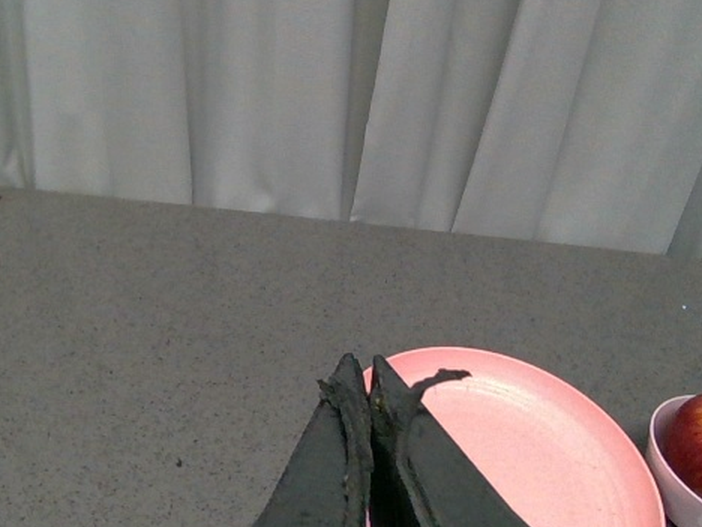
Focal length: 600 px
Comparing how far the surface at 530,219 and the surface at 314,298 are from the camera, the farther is the surface at 530,219.
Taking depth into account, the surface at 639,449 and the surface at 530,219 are 0.320 metres apart.
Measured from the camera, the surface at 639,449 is 0.491 metres away.
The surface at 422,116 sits 0.667 metres from the camera.
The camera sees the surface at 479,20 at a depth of 0.624 metres.
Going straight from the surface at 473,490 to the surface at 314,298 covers 0.537 metres.
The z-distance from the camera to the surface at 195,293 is 0.591 metres.
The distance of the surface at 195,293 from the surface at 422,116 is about 0.311 metres.
